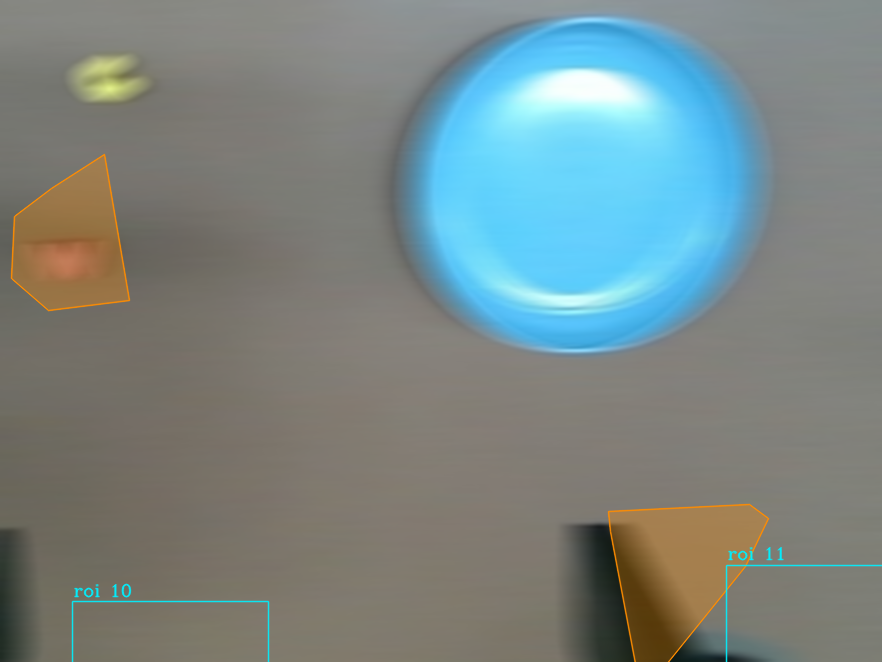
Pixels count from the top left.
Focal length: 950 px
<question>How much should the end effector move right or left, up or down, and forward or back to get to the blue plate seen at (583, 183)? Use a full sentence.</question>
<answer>The displacement from the fingertips to the blue plate seen at (583, 183) in the end-effector frame is 145mm to the right, 19mm up and 400mm forward.</answer>
